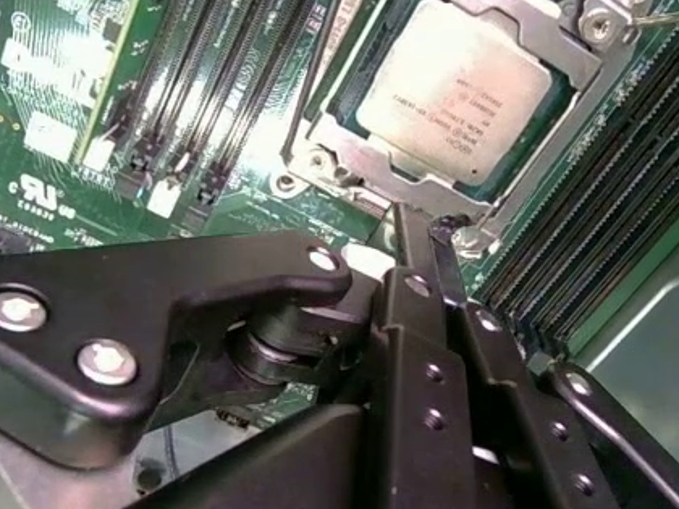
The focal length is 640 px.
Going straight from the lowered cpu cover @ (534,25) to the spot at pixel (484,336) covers 0.091 m.
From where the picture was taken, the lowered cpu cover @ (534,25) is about 0.165 m away.
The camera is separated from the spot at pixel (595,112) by 0.182 m.
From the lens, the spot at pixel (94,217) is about 0.203 m away.
